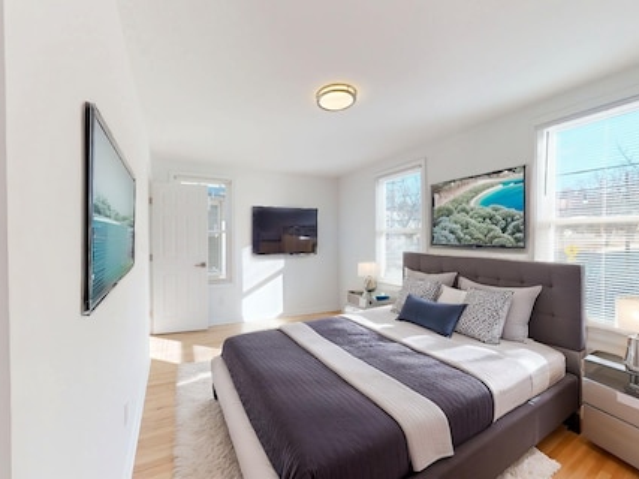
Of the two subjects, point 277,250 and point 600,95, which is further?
point 277,250

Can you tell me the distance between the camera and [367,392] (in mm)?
1591

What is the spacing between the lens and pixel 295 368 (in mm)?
1847

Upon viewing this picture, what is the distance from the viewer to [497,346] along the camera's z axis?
7.72 feet

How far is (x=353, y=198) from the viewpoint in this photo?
511 cm

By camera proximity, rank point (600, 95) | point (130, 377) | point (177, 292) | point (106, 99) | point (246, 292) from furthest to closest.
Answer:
point (246, 292) > point (177, 292) > point (600, 95) > point (130, 377) > point (106, 99)

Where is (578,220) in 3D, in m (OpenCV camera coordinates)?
(1.94, -0.14, 2.61)

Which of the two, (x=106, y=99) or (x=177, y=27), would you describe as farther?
(x=177, y=27)

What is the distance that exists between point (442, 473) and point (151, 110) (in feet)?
10.1

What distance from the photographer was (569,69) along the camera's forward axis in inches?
89.0

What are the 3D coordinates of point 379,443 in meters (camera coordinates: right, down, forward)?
(0.23, 0.83, 1.30)

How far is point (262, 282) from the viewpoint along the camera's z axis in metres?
4.84

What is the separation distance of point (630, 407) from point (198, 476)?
2.40m

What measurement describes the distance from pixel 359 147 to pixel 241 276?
2.49m

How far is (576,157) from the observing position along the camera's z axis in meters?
2.64

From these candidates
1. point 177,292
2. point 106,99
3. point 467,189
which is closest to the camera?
point 106,99

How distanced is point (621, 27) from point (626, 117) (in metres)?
0.77

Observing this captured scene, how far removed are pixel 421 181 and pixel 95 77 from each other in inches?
136

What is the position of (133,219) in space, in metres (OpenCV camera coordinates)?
(-1.26, -0.14, 1.98)

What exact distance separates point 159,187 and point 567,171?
416cm

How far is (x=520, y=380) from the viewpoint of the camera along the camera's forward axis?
193 centimetres

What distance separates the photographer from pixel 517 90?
252cm
